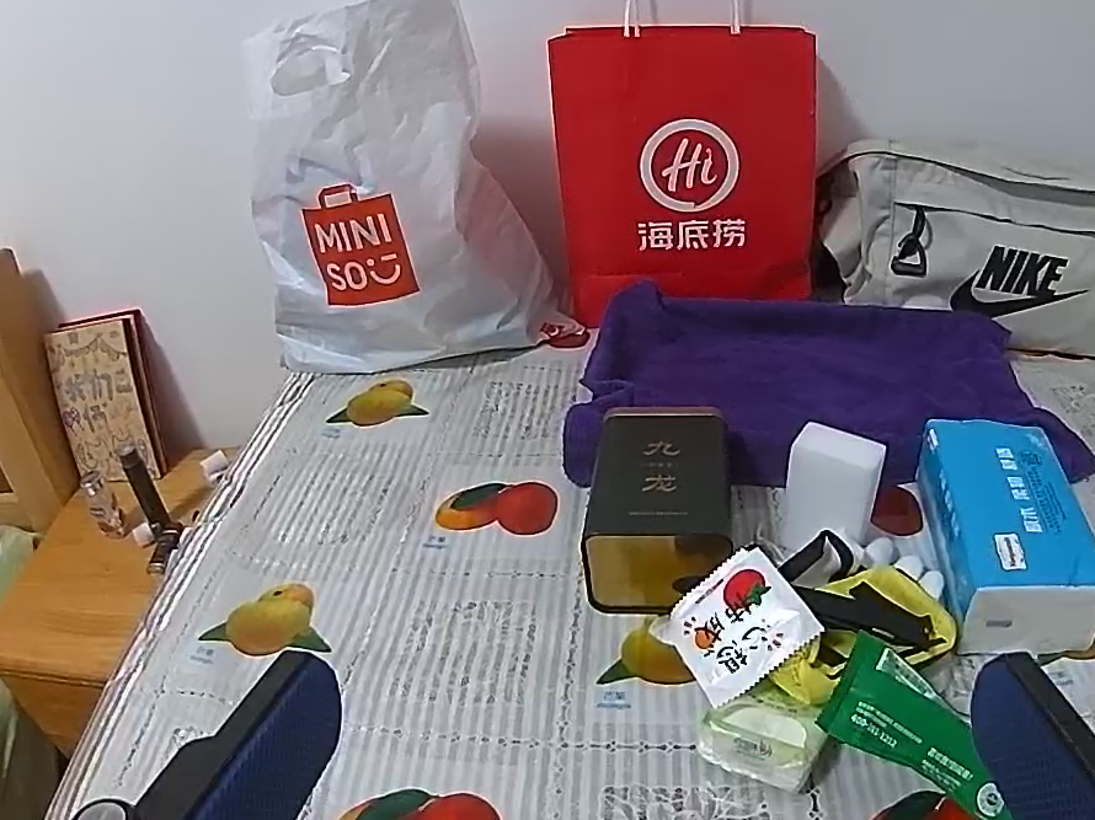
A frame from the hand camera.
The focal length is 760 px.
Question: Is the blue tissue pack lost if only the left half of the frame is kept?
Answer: yes

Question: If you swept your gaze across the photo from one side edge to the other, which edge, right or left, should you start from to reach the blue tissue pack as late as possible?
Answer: left

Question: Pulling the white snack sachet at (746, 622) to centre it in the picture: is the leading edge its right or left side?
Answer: left

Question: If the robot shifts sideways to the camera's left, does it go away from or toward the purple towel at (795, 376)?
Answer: away from

